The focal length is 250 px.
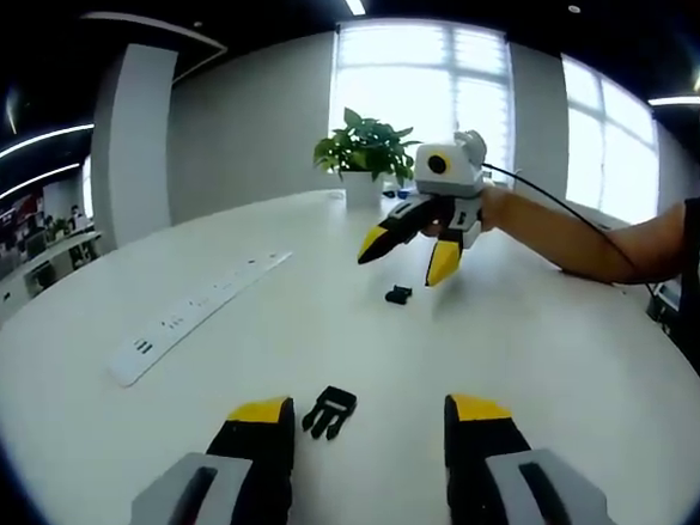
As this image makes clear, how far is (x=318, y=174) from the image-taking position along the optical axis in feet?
7.415

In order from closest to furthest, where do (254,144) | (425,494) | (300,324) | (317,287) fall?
1. (425,494)
2. (300,324)
3. (317,287)
4. (254,144)

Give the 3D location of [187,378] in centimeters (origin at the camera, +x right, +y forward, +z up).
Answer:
(-11.5, 13.6, -7.8)

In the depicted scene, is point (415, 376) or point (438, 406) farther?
point (415, 376)

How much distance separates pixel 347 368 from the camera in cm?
15.7

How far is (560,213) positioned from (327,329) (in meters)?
0.377

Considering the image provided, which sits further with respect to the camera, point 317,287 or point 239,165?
point 239,165

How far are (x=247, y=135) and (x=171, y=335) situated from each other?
103.39 inches

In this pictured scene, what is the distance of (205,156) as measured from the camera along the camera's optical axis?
235.6 centimetres

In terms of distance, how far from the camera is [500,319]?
20.5cm

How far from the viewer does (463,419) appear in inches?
3.02

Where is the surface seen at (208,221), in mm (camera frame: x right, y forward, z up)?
(-444, 702, 134)

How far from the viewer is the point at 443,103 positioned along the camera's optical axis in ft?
6.126

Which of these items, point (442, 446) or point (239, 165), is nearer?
point (442, 446)

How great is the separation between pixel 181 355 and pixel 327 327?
126mm

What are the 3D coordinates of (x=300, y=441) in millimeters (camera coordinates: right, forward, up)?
(-26, 103, -90)

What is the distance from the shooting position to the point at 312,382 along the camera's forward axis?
145 mm

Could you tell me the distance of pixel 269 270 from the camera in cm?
31.8

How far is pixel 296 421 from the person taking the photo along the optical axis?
11.6cm

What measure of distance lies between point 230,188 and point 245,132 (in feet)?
2.052

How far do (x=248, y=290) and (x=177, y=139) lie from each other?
331.2cm

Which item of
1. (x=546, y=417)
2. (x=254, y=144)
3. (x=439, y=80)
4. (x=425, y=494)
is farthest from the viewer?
(x=254, y=144)

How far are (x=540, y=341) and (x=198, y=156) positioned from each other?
10.542ft
